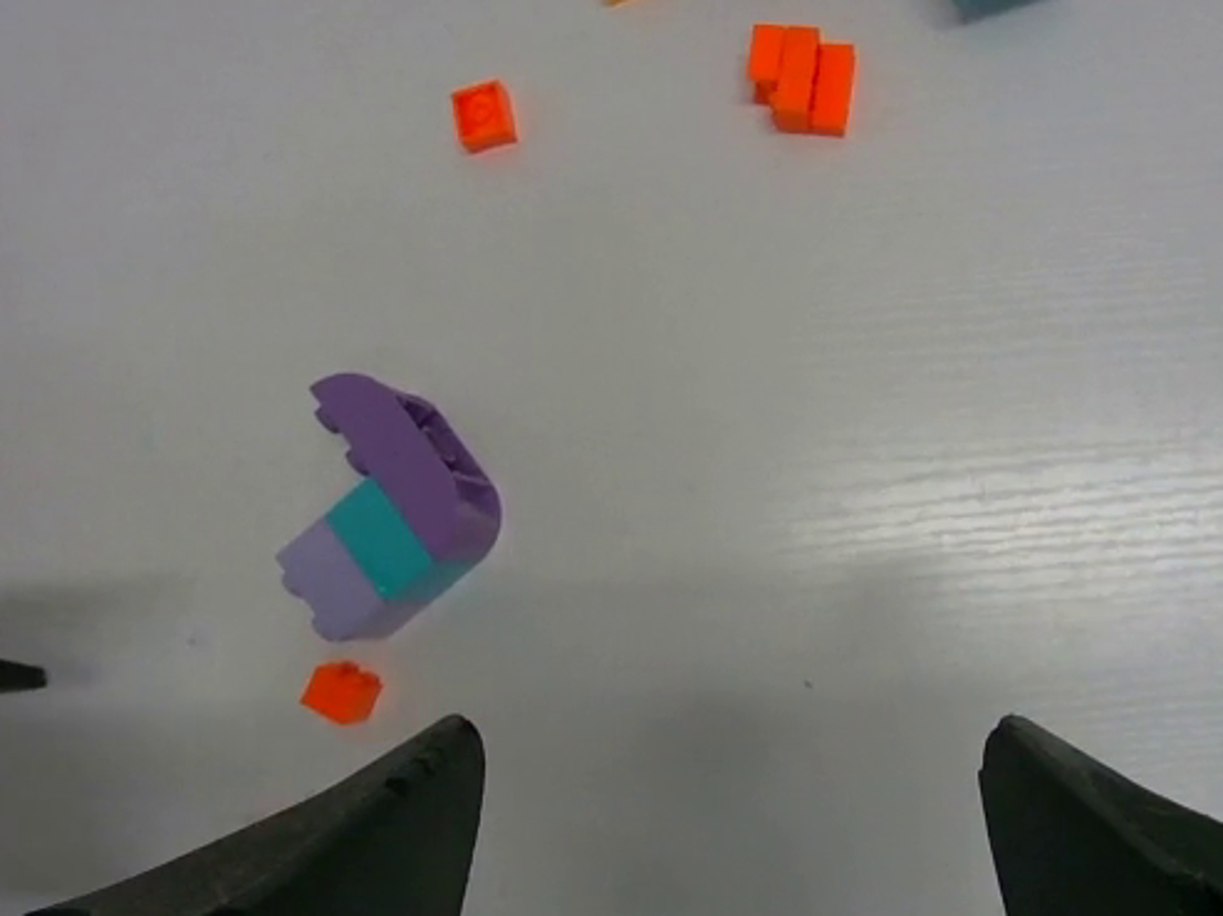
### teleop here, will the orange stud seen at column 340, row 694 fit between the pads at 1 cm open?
no

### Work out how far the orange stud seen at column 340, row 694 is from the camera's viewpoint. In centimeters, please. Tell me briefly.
From the lens, the orange stud seen at column 340, row 694 is about 29.5 cm away.

